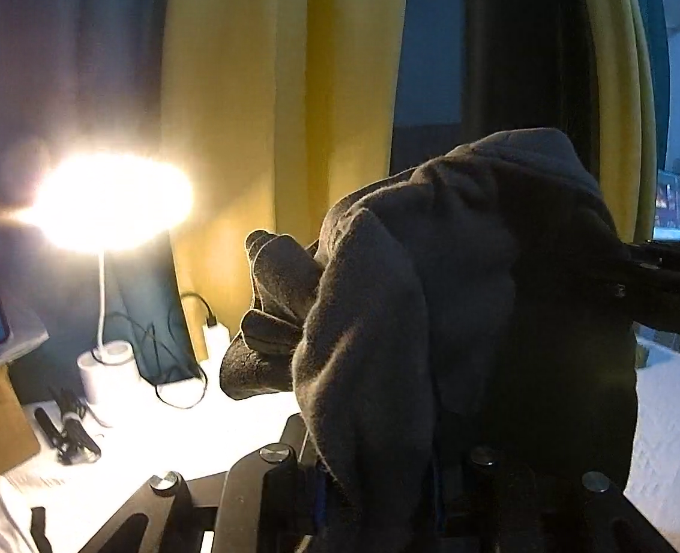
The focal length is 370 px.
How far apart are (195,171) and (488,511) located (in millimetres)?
472

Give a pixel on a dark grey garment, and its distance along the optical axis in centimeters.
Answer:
[444,278], 10.3 centimeters

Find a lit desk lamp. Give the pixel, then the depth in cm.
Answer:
(111, 206), 30.6 cm

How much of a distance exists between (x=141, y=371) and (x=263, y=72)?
0.452 m

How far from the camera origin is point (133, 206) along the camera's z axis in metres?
0.330

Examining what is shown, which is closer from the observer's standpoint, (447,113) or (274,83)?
(274,83)

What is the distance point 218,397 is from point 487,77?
1.159 metres

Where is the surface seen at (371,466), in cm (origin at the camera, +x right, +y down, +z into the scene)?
(0.6, 4.2, 7.4)

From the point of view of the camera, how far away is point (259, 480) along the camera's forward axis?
0.067 meters

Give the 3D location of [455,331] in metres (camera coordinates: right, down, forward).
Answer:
(0.033, 0.016, 0.101)

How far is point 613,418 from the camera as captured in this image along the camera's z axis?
103 millimetres

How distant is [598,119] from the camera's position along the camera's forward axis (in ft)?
2.434

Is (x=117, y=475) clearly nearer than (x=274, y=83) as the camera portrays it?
Yes

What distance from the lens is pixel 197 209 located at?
1.506ft

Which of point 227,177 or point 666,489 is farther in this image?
point 227,177

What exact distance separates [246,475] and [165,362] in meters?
0.514

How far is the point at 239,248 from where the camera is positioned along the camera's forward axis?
0.501 metres

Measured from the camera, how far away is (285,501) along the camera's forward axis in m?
0.068

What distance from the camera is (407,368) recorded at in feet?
0.266
